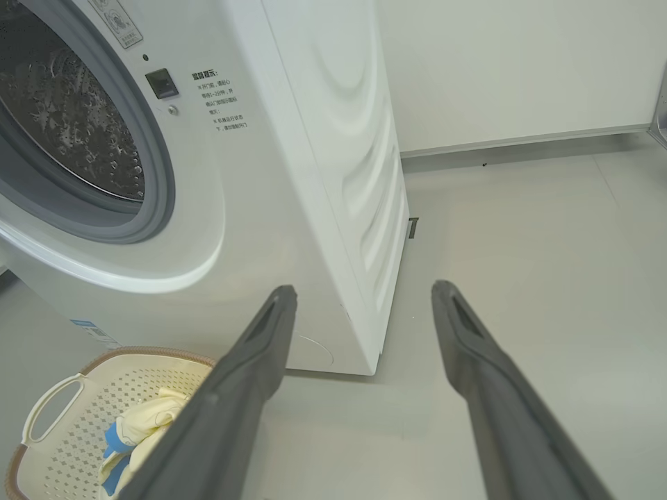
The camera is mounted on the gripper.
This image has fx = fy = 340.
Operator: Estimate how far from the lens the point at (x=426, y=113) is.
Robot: roughly 92.1 cm
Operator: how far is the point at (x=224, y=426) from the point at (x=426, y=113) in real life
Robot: roughly 97.8 cm
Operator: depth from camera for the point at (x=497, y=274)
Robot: roughly 68.0 cm
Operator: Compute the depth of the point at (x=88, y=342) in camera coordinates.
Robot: roughly 88.7 cm
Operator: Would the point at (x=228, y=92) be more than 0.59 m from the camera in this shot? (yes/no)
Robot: no
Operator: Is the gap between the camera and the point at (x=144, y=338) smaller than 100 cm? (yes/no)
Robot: yes
